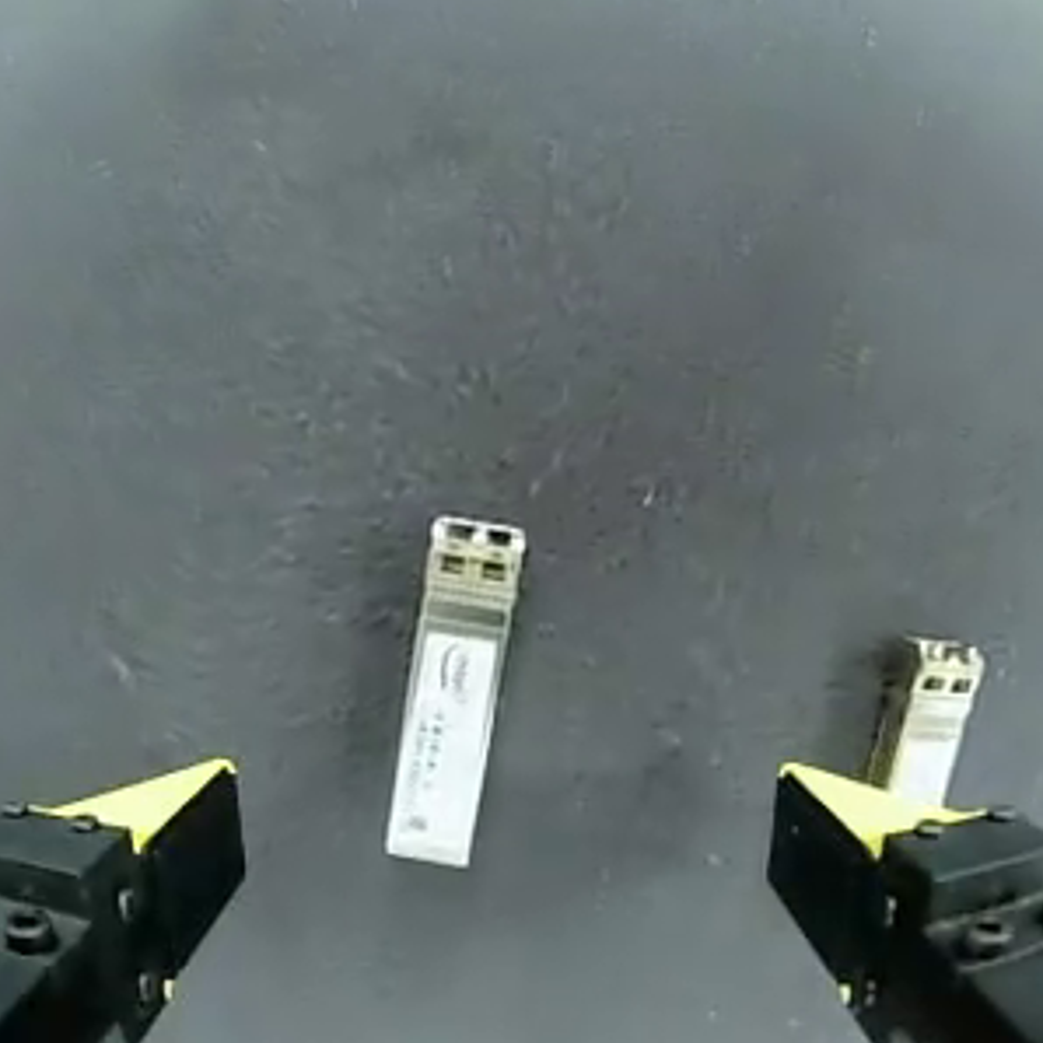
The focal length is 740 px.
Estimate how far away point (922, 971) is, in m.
0.057
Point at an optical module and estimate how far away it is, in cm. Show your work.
Location: (453, 740)
Edges: (406, 684), (500, 699)
Apparent span = √((500 - 406)² + (699 - 684)²) = 95 px
True span ≈ 1.4 cm
Distance from the camera = focal length × true span / apparent span = 740 × 1.4 / 95 = 10.9 cm
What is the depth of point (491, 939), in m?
0.110
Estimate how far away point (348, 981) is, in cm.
11.0
